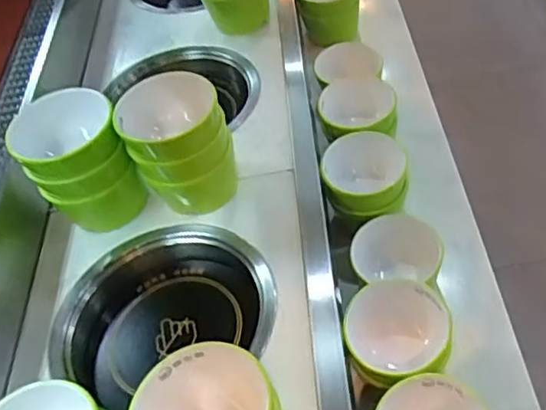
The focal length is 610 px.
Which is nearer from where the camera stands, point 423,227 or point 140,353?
point 423,227

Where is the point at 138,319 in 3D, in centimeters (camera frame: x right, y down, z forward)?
(-17.5, 15.0, 85.1)

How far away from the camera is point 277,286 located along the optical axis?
0.65 m

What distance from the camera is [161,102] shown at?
70.0 cm

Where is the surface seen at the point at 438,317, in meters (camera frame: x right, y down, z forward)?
(0.174, 0.119, 0.628)

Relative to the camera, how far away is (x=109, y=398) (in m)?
0.66

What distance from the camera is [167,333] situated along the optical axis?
0.70 meters

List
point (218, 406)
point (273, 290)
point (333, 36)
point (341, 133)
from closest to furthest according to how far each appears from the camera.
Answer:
point (218, 406), point (273, 290), point (341, 133), point (333, 36)

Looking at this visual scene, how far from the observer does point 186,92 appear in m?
0.70

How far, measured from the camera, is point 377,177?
2.581 ft

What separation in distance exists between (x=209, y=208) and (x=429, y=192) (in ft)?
1.04

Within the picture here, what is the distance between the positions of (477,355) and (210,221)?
1.151 feet

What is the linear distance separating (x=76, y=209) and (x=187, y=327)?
185 mm

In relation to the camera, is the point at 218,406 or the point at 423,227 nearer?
the point at 218,406

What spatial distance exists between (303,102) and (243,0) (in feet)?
0.58

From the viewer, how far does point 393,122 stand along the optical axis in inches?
32.14

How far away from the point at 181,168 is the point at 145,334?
285mm

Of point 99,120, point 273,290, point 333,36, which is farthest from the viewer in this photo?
point 333,36

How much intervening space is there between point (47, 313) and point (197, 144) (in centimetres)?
24.2

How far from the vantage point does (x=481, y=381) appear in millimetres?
665

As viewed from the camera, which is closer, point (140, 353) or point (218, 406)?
point (218, 406)

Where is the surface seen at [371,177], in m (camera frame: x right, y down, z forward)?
(0.129, -0.036, 0.786)

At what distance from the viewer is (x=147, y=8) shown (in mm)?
1053
